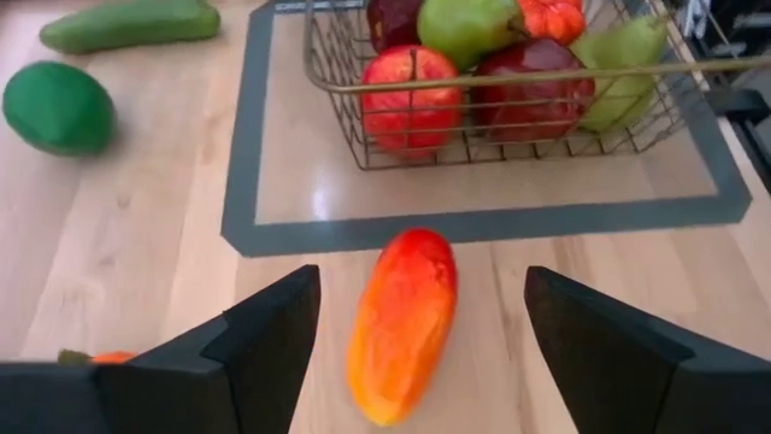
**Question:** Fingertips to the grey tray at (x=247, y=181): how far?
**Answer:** ~25.0 centimeters.

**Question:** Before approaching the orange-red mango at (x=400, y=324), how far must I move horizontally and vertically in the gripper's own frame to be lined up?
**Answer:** Left by 0.4 centimeters and down by 7.0 centimeters.

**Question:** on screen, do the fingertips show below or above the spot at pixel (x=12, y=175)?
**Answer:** Below.

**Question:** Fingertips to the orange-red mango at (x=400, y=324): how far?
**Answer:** ~10.8 centimeters.

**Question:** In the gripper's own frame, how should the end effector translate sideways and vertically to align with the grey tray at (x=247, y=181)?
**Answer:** Left by 12.7 centimeters and down by 2.3 centimeters.

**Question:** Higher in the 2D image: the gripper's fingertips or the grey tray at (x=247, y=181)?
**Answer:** The grey tray at (x=247, y=181).

